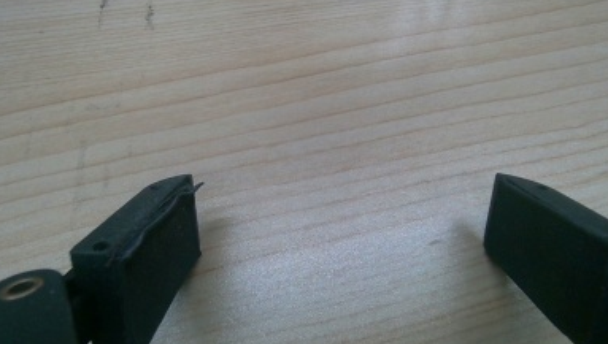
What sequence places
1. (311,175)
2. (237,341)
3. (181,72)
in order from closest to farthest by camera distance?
(237,341) < (311,175) < (181,72)

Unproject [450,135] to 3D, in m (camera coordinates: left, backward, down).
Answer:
(-0.051, -0.119, -0.013)

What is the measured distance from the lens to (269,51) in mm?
139

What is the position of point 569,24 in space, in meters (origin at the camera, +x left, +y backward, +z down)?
(-0.112, -0.144, -0.062)

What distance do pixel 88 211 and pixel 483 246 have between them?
0.122 m

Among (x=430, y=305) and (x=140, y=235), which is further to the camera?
(x=430, y=305)

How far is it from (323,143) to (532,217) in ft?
0.213

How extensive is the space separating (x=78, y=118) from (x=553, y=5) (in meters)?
0.200

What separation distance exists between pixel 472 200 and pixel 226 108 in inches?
3.52

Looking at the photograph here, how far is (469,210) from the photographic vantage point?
10.7 cm

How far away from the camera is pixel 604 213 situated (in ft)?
0.347

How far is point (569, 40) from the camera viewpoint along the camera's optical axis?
0.459 feet

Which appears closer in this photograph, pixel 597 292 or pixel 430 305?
pixel 597 292

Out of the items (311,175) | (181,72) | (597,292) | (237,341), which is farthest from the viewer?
(181,72)

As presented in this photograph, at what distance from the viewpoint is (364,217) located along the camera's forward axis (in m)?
0.106

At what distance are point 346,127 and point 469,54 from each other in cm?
6.2

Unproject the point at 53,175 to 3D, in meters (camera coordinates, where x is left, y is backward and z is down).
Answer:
(0.084, -0.115, 0.001)

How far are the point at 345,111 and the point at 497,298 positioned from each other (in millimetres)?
75

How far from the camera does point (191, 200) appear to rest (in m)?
0.082

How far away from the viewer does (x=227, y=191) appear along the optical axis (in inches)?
4.37

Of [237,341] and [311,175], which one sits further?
[311,175]

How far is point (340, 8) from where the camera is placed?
5.90 inches

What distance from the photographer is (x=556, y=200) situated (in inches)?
2.90
